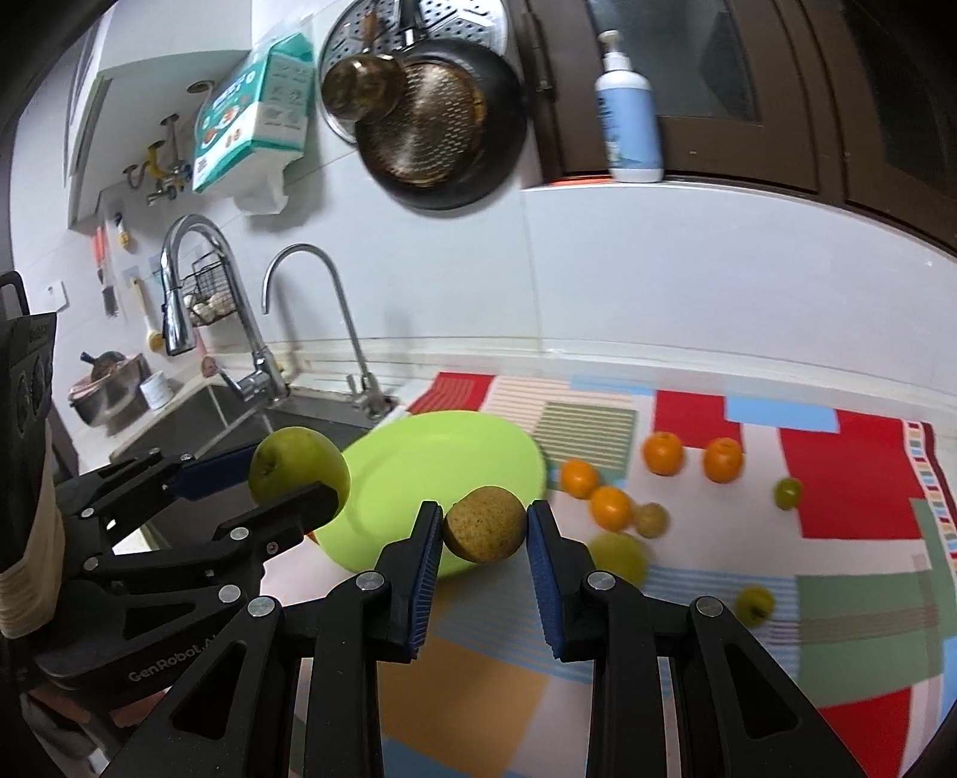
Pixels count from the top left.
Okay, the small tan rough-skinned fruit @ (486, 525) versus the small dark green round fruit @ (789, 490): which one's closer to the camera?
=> The small tan rough-skinned fruit.
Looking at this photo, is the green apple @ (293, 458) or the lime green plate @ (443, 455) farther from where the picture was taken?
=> The lime green plate.
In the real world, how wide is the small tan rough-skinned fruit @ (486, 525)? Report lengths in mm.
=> Approx. 26 millimetres.
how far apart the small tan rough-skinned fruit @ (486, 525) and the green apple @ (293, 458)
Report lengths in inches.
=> Approx. 3.7 inches.
